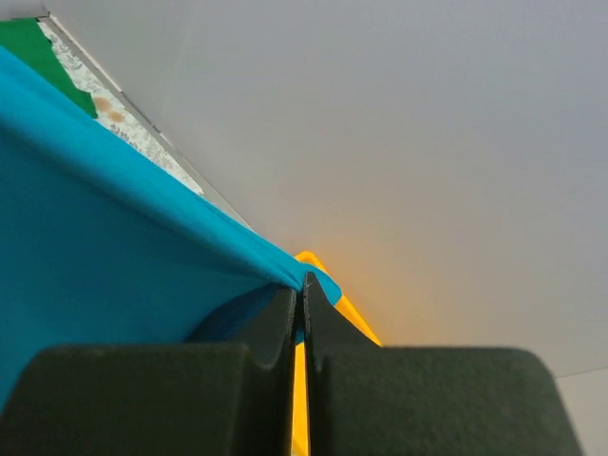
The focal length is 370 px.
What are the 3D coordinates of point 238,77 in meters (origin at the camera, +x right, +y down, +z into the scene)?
(-0.110, -0.261, 0.625)

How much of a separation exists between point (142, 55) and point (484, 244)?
27.82 inches

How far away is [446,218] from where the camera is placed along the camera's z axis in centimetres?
54.4

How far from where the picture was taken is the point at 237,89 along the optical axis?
2.099 ft

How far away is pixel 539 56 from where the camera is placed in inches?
15.70

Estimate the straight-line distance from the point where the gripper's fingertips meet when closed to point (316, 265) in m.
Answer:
0.580

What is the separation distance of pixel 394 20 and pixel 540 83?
0.606ft

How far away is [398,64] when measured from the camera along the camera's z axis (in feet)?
1.574

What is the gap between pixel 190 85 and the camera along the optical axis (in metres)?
0.695

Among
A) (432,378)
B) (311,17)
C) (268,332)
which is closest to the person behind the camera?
(432,378)

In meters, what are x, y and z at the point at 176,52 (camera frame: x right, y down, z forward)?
(-0.233, -0.327, 0.674)

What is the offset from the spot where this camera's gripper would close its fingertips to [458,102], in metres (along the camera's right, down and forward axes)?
(0.194, -0.182, 0.314)

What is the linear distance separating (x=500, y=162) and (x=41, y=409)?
52.6 cm

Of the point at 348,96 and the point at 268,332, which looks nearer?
the point at 268,332

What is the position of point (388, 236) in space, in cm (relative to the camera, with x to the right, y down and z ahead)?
(13.8, 0.6, 61.5)

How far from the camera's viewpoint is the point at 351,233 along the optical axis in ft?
2.146

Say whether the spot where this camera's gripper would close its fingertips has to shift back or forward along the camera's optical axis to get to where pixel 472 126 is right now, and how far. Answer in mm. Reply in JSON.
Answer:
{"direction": "forward", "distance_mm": 319}

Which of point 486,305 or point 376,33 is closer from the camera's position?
point 376,33

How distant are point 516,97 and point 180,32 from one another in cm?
54.6

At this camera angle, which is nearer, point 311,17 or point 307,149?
point 311,17

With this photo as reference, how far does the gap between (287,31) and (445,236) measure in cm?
38.1

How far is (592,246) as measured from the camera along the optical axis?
45.7cm

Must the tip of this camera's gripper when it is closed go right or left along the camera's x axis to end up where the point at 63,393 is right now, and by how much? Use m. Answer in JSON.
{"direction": "left", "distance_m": 0.019}

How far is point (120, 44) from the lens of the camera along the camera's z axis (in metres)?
0.743

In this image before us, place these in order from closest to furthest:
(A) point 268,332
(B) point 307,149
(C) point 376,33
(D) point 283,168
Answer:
(A) point 268,332 < (C) point 376,33 < (B) point 307,149 < (D) point 283,168

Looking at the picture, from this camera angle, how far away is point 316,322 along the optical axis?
0.092 m

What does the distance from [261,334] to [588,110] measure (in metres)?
0.471
